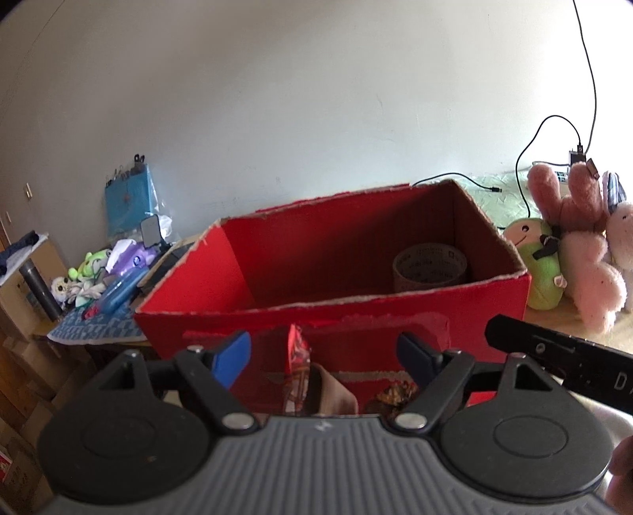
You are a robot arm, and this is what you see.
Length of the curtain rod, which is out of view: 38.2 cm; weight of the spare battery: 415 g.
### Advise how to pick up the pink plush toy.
Grip its soft body gently and lift it slowly, keeping clear of the nearby cables.

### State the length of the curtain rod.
The curtain rod is 38.2 cm long.

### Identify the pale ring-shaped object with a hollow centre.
It is a roll of tape.

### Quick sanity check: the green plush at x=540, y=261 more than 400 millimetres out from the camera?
no

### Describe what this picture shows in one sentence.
A black and grey gripper is in front of an open red box holding a roll of tape, with plush toys, a blue bag and other clutter against a pale wall.

